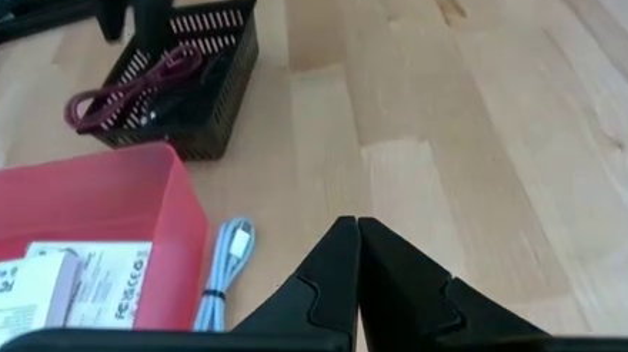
Of the spot at (x=103, y=154) and the spot at (x=120, y=113), which lies nearer to the camera?
Answer: spot at (x=103, y=154)
Of the spot at (x=280, y=305) and the spot at (x=518, y=174), which lies nearer to the camera?
Answer: spot at (x=280, y=305)
Of the spot at (x=279, y=309) and the spot at (x=453, y=6), which lies nearer to the camera?
Answer: spot at (x=279, y=309)
Now find how far the spot at (x=453, y=6) is from the spot at (x=120, y=113). Answer in centimeters.
Answer: 30.2
what depth is the spot at (x=623, y=166) at
Answer in centimeters.
Answer: 27.9
